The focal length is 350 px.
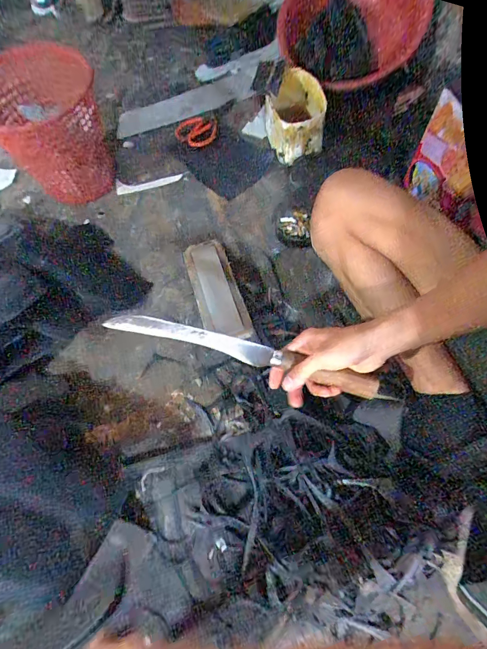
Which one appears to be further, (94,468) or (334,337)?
(94,468)

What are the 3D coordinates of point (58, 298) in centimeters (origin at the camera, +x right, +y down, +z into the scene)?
(-36.4, -5.2, 69.5)

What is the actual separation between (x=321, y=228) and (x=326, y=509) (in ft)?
1.341

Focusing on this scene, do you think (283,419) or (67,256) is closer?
(283,419)

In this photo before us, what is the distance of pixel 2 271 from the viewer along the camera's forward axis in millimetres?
673

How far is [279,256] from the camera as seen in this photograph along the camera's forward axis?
73.8 cm

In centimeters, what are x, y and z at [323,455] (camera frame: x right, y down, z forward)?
(12.1, 19.8, 53.6)

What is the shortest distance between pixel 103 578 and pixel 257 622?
0.235 metres

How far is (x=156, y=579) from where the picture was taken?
0.538 m

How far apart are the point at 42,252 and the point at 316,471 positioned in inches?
26.49

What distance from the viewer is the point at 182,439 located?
24.66 inches

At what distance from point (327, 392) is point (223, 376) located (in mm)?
246

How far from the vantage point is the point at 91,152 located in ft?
2.608

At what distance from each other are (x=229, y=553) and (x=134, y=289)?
0.507 m

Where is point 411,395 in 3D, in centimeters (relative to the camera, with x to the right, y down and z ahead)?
(23.8, 10.0, 50.1)

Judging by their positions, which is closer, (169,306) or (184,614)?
(184,614)

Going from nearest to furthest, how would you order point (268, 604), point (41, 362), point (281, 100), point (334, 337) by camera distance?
point (334, 337) < point (268, 604) < point (41, 362) < point (281, 100)

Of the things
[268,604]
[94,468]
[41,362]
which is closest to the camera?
[268,604]

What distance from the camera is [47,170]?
2.626ft

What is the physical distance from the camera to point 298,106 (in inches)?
33.32

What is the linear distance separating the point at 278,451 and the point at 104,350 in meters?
0.380

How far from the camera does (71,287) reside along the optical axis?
711mm

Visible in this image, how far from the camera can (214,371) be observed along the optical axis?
0.654m
